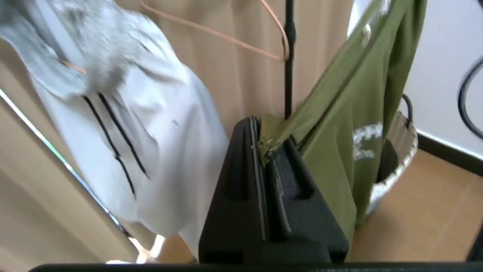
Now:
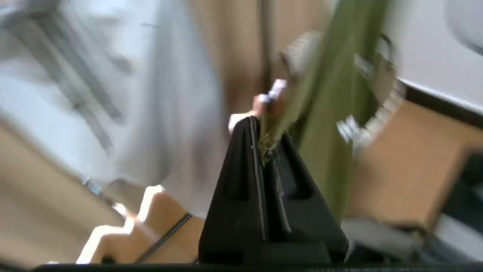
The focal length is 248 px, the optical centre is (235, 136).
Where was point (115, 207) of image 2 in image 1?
[131, 239]
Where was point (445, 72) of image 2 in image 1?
[466, 127]
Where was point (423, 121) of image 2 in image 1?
[445, 174]
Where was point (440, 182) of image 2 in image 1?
[467, 242]
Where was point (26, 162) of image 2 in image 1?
[61, 191]
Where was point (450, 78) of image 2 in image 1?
[471, 134]
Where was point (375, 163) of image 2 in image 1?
[394, 215]
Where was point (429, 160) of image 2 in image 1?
[454, 217]
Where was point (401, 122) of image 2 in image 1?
[421, 174]
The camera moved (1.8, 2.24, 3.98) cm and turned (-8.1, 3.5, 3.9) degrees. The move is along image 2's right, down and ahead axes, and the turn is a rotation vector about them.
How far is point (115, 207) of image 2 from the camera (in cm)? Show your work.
Same point in image 1: (131, 239)
Lens distortion: small
Without the rotation = (131, 239) rotated by (8.1, -3.5, -3.9) degrees = (124, 209)
Shift in x = 124 - 115 = 9 px, too small to triangulate
Estimated depth: about 91.4 cm
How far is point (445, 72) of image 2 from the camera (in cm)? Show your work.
Same point in image 1: (466, 127)
Lens distortion: too large to triangulate
Estimated depth: about 108.3 cm
